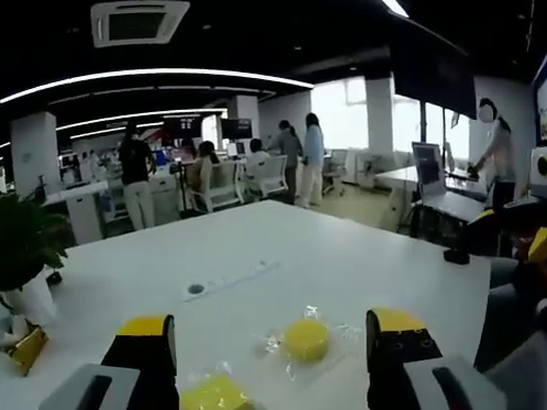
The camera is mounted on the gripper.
(1) I need the actual distance from the spot at (301,334) to the spot at (148,224), not the on-screen one. Round it. Reply in plain English.
Solution: The distance from the spot at (301,334) to the spot at (148,224) is 2.8 m.
(2) What is the direct line distance between the spot at (319,154) and the spot at (298,80)? Round it. Reply in plain English.
Solution: Measured in 3D, the distance from the spot at (319,154) to the spot at (298,80) is 2.6 m.
(3) Can you tell how far the spot at (121,205) is from the camera? Round it. Reply in plain English.
Solution: In this image, the depth of the spot at (121,205) is roughly 2.6 m.
(4) From this vantage point, how far off is the spot at (348,361)? Round it. Reply in plain English.
Solution: In this image, the depth of the spot at (348,361) is roughly 0.3 m.
(5) For the spot at (319,154) and the spot at (301,334), whose distance to the camera is larger? Reply in plain English.
Solution: Measured from the camera, the farther of the spot at (319,154) and the spot at (301,334) is the spot at (319,154).
(6) What's the distance to the spot at (298,80) from the camera position? Round it. Reply in plain English.
Solution: The distance between the lens and the spot at (298,80) is 5.1 m.
